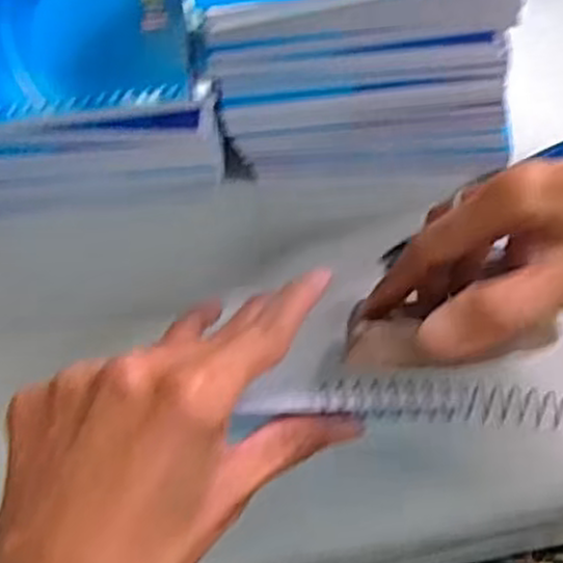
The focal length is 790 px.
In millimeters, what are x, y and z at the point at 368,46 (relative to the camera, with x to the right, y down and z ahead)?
(37, -102, 328)

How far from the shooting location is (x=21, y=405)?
27.8cm

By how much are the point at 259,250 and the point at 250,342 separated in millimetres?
134

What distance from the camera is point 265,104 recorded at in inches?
14.22

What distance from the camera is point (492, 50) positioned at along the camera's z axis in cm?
32.6

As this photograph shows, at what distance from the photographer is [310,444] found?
29.2cm

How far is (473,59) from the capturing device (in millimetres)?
332

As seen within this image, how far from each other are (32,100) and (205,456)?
0.18 meters

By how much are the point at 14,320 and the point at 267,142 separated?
0.16 m

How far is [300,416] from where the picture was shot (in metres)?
0.29

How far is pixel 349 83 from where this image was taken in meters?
0.35

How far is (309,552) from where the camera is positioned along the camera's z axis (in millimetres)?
359

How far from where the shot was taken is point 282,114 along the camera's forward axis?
36.7 centimetres

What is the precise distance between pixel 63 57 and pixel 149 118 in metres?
0.05

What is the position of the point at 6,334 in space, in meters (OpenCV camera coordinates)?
(-0.135, 0.024, 0.417)

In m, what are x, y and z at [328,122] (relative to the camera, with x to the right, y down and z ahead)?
(0.023, -0.077, 0.372)
